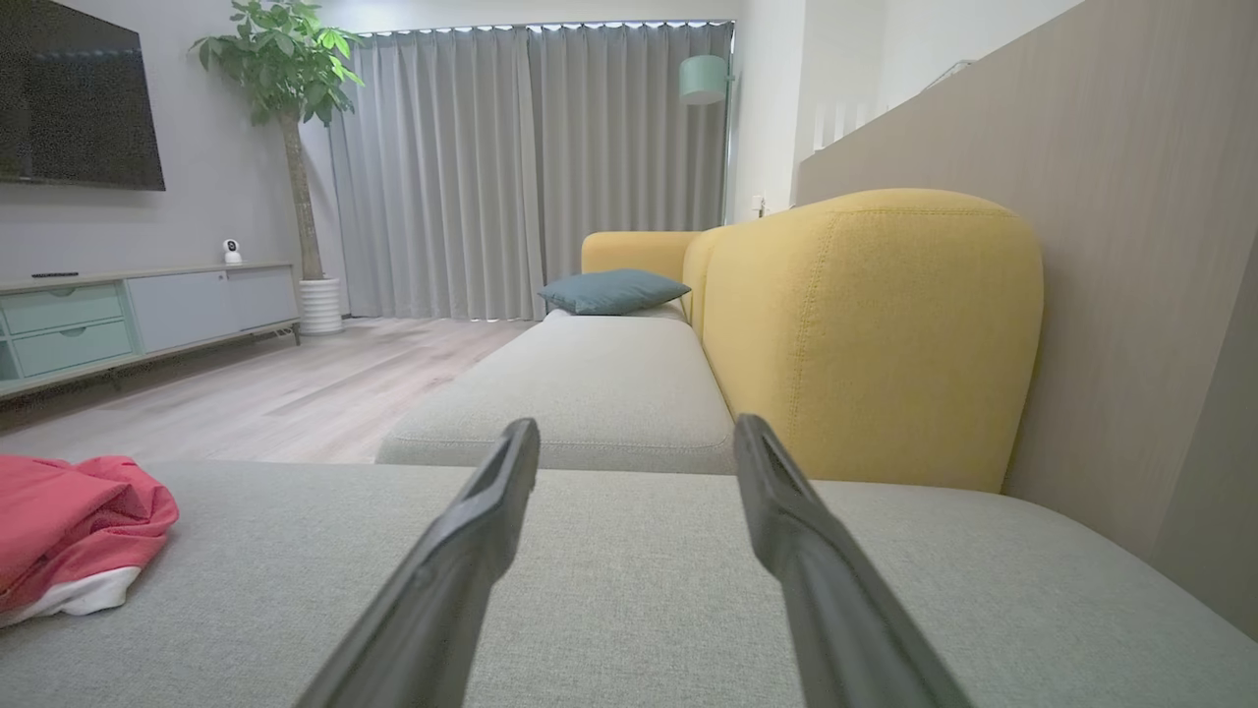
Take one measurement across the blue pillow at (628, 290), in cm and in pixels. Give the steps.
Actual span ≈ 53.5 cm
Opposite edges: (546, 300), (683, 284)
Span in the image = sqrt((683 - 546)^2 + (300 - 284)^2) = 138 px
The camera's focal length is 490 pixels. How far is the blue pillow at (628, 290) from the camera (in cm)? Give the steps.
Distance from the camera = focal length * actual span / span in the image = 490 * 53.5 / 138 = 190.0 cm
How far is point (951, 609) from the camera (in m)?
0.314
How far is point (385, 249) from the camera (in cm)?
381.7
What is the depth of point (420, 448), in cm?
70.3
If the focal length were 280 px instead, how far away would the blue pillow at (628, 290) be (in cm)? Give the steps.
Distance from the camera = focal length * actual span / span in the image = 280 * 53.5 / 138 = 108.6 cm
